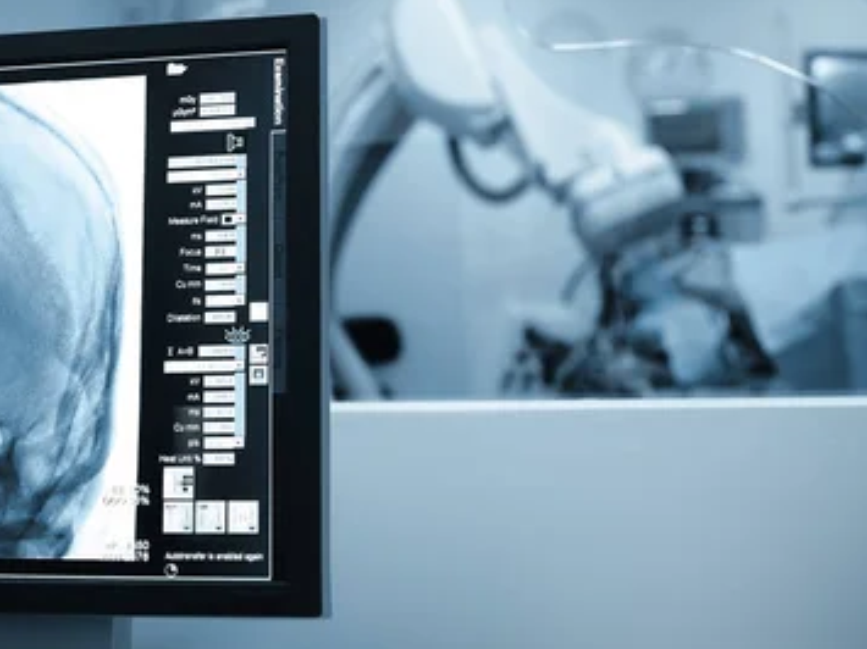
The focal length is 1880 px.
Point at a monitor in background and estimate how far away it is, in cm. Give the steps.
Pixel: (846, 101)
Endpoints: (826, 167), (858, 50)
Span in the image = sqrt((858 - 826)^2 + (167 - 50)^2) = 121 px
Real span ≈ 27.3 cm
Distance = focal length * real span / span in the image = 1880 * 27.3 / 121 = 424.2 cm
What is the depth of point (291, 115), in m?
3.112
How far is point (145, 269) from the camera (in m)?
3.117
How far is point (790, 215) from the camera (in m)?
5.998
